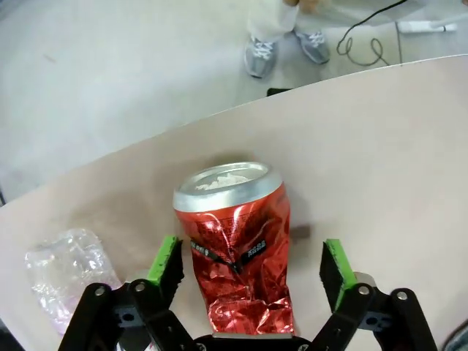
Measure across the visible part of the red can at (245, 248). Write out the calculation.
Real size ~ 4.5 cm
Opposite edges: (191, 251), (288, 247)
Size in pixels = sqrt((288 - 191)**2 + (251 - 247)**2) = 97 px
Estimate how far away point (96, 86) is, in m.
0.766
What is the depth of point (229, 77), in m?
0.781
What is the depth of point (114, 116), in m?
0.789
